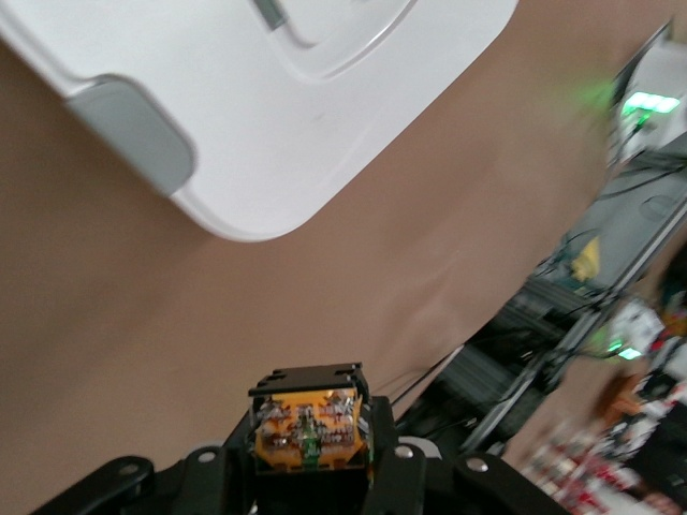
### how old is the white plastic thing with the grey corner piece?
Can't tell its age from the photo.

### Give me the range from the camera to the spot at pixel (x=453, y=157). In cm, please. Reply in plain English.
Roughly 59.6 centimeters from the viewpoint.

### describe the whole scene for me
A white plastic object with rounded corners and a grey corner piece sits at the top left over a plain brown surface. Black gripper parts with an orange circuit-board-like module show at the bottom. On the right is a blurry, cluttered area with metal rails, cables and glowing green lights.

### What's the depth of the spot at pixel (x=352, y=132) in this frame in cm? Reply in plain English.
That's 29.6 centimeters.

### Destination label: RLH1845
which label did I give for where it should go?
RLH1845

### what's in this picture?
A tilted wrist-camera view of a brown surface with a white rounded plastic object, black gripper parts at the bottom and cluttered equipment with green lights on the right.

